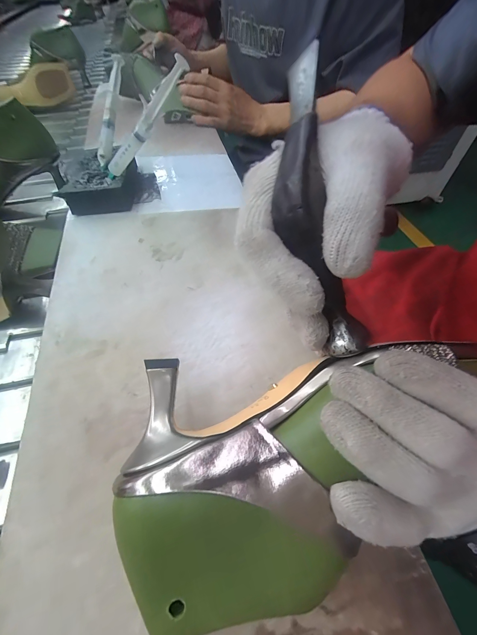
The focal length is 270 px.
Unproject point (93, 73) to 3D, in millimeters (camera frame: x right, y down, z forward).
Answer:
(-557, -940, 1040)

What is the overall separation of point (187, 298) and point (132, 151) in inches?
7.91

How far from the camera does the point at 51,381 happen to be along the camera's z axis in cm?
22.3

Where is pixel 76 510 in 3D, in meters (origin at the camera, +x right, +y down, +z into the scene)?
(-0.104, 0.125, 0.175)

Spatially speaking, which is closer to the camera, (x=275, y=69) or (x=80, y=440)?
(x=80, y=440)

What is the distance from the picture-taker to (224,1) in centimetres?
64.3

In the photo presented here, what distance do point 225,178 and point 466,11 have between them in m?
0.29

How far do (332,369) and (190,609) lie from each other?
0.14m

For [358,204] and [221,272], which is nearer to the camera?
[358,204]

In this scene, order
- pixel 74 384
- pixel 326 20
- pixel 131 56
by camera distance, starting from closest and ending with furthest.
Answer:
pixel 74 384 < pixel 326 20 < pixel 131 56

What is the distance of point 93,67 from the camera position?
1.01m

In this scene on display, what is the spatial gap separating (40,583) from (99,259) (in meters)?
0.28

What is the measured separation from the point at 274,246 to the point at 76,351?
203 mm

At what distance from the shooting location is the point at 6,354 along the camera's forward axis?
11.90 inches

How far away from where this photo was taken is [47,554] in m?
0.16

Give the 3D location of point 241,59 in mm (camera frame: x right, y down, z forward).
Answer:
(7, -613, 643)

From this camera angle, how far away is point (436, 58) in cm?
26.1

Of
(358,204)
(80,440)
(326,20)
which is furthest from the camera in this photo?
(326,20)

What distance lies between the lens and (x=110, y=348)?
243 mm

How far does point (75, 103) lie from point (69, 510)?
1.06 metres

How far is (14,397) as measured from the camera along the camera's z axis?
271mm

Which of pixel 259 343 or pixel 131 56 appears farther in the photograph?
pixel 131 56

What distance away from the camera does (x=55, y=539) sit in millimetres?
165
